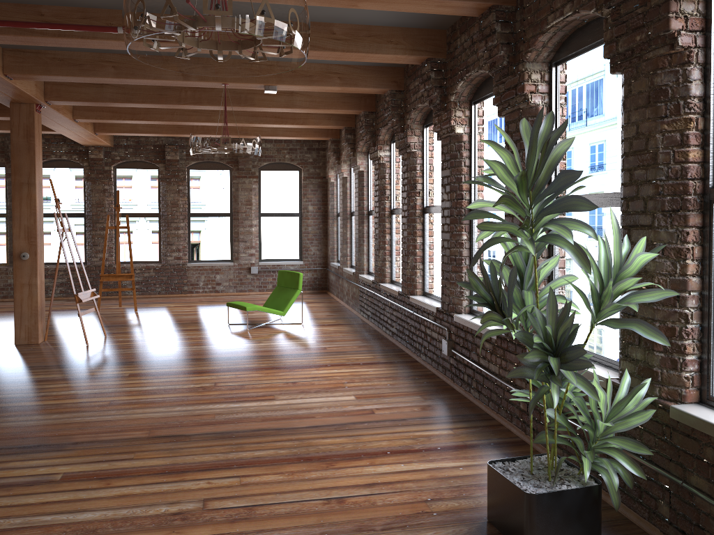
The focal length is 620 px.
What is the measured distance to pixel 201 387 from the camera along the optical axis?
230 inches

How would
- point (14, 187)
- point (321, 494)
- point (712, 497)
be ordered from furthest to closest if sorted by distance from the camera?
1. point (14, 187)
2. point (321, 494)
3. point (712, 497)

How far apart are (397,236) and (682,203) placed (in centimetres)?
559

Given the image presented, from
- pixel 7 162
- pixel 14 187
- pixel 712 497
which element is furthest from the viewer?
pixel 7 162

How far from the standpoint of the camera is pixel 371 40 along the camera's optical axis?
5724mm

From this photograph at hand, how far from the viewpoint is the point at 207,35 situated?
10.2 feet

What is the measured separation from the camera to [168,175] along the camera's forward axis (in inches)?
504

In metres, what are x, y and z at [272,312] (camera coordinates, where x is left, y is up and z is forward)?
(1.25, -1.08, 9.08)

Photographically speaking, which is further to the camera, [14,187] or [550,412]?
[14,187]

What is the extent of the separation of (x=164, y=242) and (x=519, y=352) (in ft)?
32.4

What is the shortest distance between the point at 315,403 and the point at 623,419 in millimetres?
2954

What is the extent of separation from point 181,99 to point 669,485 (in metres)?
7.16

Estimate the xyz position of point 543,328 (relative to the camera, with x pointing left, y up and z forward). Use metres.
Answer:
(-0.85, -0.41, 2.81)

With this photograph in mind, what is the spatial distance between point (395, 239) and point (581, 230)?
5763mm

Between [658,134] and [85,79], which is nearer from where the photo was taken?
[658,134]

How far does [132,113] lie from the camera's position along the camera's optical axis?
948cm

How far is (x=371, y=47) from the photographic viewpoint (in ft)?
18.8

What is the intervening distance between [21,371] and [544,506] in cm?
570

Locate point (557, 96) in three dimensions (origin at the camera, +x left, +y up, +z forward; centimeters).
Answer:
(-141, 100, 433)

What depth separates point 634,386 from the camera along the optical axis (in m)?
3.25

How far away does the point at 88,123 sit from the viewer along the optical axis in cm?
1032

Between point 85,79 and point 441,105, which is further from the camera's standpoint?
point 85,79

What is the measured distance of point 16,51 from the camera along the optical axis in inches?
254
